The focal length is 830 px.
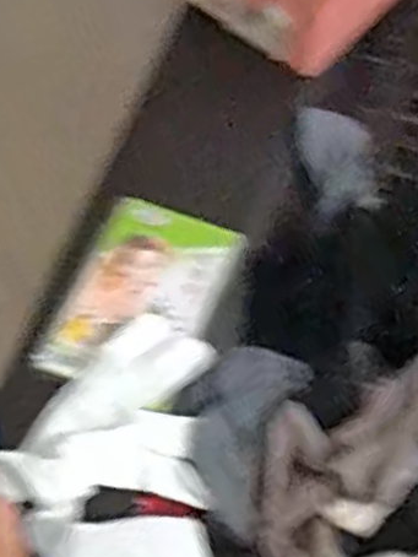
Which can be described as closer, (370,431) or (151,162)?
(370,431)

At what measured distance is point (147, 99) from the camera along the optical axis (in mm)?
634

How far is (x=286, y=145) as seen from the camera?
613 mm

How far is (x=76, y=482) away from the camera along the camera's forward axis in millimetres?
475

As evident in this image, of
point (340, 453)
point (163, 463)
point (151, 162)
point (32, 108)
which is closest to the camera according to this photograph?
point (340, 453)

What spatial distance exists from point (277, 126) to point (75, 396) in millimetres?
253

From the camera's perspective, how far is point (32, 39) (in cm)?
120.9

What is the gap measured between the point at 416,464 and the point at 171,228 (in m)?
0.221

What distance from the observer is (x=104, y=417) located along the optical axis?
49.9cm

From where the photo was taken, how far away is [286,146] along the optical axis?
611 mm

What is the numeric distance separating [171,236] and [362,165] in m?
0.152

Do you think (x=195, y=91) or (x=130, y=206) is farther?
(x=195, y=91)

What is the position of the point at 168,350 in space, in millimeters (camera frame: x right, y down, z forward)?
(-24, 43, 513)

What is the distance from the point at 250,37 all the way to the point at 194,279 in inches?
8.39

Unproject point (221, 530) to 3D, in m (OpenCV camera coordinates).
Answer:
(0.007, 0.141, 0.476)

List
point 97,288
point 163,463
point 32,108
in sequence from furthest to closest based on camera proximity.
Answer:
1. point 32,108
2. point 97,288
3. point 163,463

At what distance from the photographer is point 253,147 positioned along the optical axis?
2.012 feet

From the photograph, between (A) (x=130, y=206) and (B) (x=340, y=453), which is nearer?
(B) (x=340, y=453)

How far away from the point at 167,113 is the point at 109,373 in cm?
21.9

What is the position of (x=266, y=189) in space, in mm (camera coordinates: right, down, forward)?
(42, -65, 599)

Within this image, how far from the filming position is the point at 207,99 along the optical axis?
624 mm

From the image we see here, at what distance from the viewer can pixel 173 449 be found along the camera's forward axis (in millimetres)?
496

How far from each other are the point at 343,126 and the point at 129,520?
320 mm
